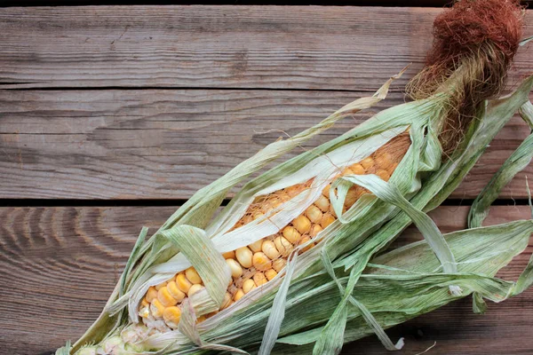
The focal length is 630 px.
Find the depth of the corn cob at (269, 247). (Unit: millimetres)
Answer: I'd estimate 328 millimetres.
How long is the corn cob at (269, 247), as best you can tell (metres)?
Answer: I'd guess 0.17 metres.
